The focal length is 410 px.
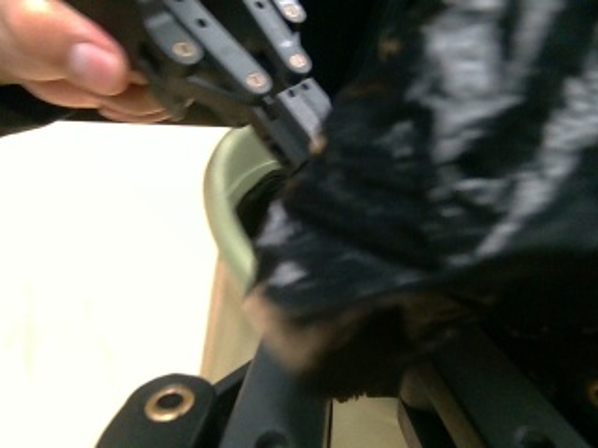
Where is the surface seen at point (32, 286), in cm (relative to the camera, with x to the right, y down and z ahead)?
(-21.0, 5.0, 32.7)

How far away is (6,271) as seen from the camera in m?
0.33

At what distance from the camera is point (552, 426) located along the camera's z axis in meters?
0.05

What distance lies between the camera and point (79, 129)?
51.1 centimetres

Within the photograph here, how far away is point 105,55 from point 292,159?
0.228ft

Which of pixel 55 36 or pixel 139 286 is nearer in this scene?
pixel 55 36

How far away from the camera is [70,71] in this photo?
13.9 centimetres

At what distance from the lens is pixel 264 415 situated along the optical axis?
0.184 feet

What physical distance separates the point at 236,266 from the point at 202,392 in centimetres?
7.0

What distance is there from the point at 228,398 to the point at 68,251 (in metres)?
0.35

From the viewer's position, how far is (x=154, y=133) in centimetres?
55.9

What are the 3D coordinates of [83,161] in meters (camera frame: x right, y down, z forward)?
(-0.244, -0.071, 0.467)

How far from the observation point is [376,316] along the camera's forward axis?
0.06 meters

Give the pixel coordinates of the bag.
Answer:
(498, 187)

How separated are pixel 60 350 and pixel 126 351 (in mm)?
43

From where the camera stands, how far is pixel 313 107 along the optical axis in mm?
146

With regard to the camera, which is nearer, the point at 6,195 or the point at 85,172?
the point at 6,195
